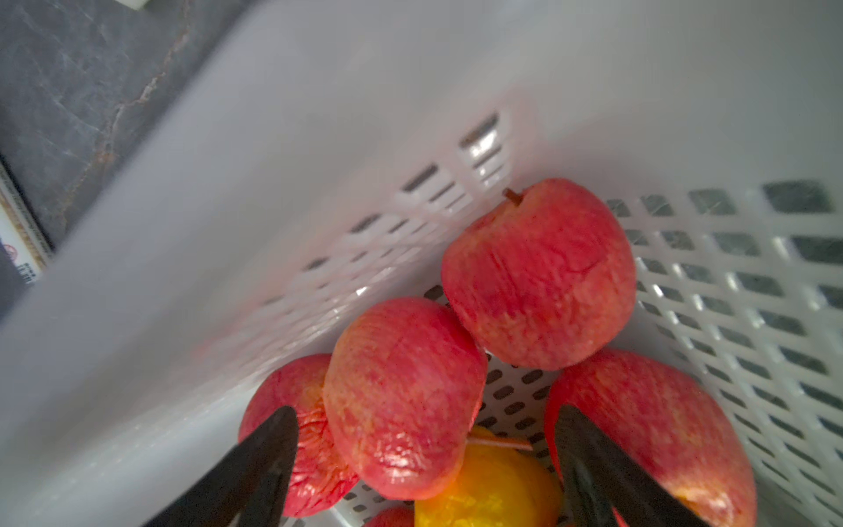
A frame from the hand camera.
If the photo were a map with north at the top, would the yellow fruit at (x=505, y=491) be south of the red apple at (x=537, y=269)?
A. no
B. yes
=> B. yes
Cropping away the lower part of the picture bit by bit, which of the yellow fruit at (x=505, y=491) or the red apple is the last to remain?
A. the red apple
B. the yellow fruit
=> A. the red apple
